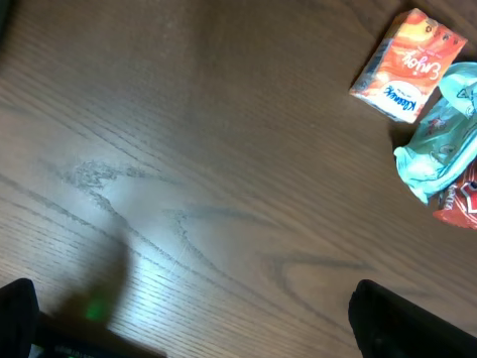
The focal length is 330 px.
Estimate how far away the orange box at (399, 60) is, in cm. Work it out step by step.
Real span ≈ 5.4 cm
Opposite edges: (378, 47), (436, 84)
Apparent span = sqrt((436 - 378)^2 + (84 - 47)^2) = 69 px
Depth = focal length * real span / apparent span = 330 * 5.4 / 69 = 25.8 cm
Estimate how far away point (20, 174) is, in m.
0.30
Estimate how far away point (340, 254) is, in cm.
33.5
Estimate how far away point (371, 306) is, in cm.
8.4
